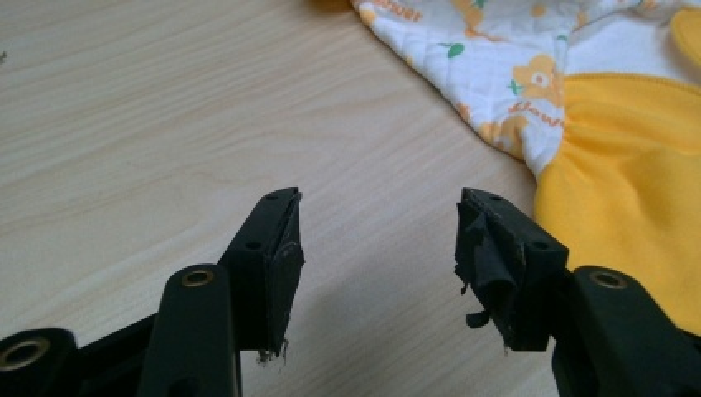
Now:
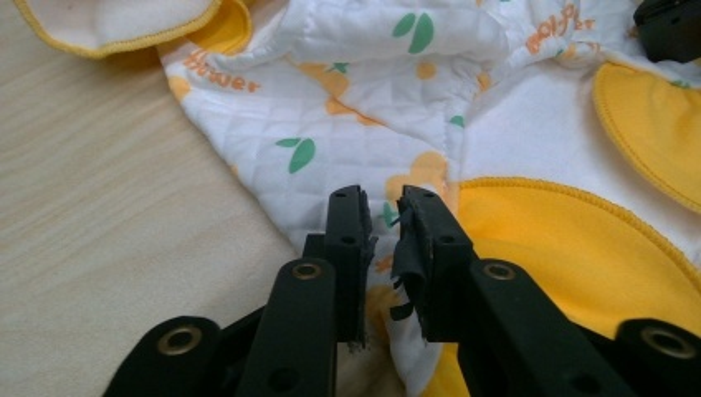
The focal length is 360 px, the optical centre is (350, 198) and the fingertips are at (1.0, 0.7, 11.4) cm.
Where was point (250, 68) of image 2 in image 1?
[418, 2]
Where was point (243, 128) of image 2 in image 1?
[414, 36]
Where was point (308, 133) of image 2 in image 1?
[456, 41]
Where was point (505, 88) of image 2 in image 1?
[596, 28]
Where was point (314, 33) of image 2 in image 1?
out of view
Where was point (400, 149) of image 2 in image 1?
[521, 53]
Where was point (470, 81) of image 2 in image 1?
[571, 17]
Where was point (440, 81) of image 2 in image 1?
[548, 17]
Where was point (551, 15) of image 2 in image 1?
out of view
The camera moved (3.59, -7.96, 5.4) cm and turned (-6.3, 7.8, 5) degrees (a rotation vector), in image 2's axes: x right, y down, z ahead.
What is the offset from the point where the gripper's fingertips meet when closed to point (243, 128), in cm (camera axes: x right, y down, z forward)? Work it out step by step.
Match in image 1: (414, 36)
Lens distortion: small
Corrected for the turn = (414, 36) rotated by (6.3, -7.8, -5) degrees = (350, -15)
Shift in y = -15 - 128 = -143 px
Pixels from centre = -15 - 198 = -213 px
Depth = (focal length × move down - pixels from centre × move ahead) / shift = (360 × (-7.96) - (-213) × 5.4) / (-143) = (-2865.6 - (-1150.2)) / (-143) = -1715.4 / (-143) = 12.0 cm
Right of the camera = (x - centre x) × depth / focal length = (243 - 350) × 12.0 / 360 = -3.6 cm
Down from the camera = (y - centre y) × depth / focal length = (128 - 198) × 12.0 / 360 = -2.3 cm
From the fingertips = (right, down, depth) - fingertips = (-3.6, -2.3, 12.0) - (1.0, 0.7, 11.4) = (-4.6, -3.0, 0.6) cm
Between the fingers? no
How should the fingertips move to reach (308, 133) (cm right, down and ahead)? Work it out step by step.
Match in image 1: (456, 41)
Lens distortion: small
Corrected for the turn = (456, 41) rotated by (6.3, -7.8, -5) degrees = (393, -10)
Shift in y = -10 - 133 = -143 px
Pixels from centre = -10 - 198 = -208 px
Depth = (focal length × move down - pixels from centre × move ahead) / shift = (360 × (-7.96) - (-208) × 5.4) / (-143) = (-2865.6 - (-1123.2)) / (-143) = -1742.4 / (-143) = 12.2 cm
Right of the camera = (x - centre x) × depth / focal length = (308 - 350) × 12.2 / 360 = -1.4 cm
Down from the camera = (y - centre y) × depth / focal length = (133 - 198) × 12.2 / 360 = -2.2 cm
From the fingertips = (right, down, depth) - fingertips = (-1.4, -2.2, 12.2) - (1.0, 0.7, 11.4) = (-2.4, -2.9, 0.8) cm
Between the fingers? no
